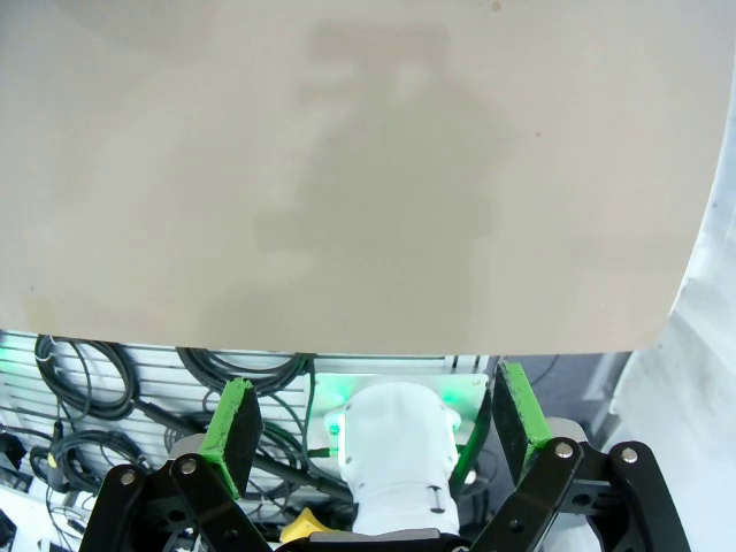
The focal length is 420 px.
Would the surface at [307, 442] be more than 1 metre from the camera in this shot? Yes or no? no
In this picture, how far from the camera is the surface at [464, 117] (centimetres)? 24.2 centimetres
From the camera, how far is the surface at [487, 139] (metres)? 0.249 metres
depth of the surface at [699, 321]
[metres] 1.075 metres
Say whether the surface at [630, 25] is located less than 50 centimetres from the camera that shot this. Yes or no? yes
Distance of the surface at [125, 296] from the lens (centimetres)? 29.5 centimetres
